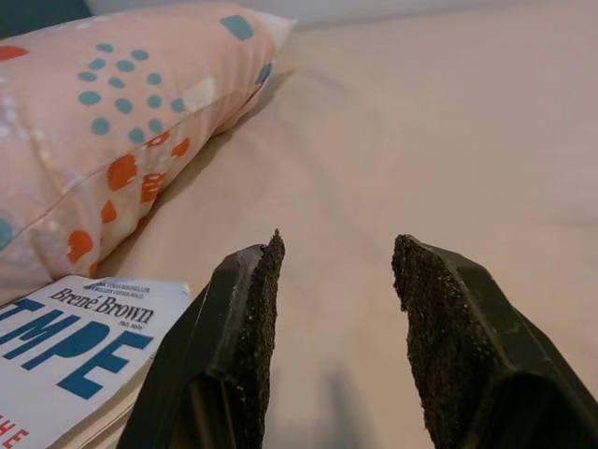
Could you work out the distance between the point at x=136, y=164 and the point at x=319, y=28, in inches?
roughly 24.6 inches
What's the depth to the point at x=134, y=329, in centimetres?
The camera is 20.2 centimetres from the point at x=134, y=329.
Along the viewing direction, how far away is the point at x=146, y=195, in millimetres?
The point at x=146, y=195 sits about 350 millimetres away.
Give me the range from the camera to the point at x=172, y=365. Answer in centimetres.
It's about 6.3 centimetres away.
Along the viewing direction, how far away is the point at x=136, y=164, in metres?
It's about 0.323 metres away.
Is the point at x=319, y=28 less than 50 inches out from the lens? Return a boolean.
True
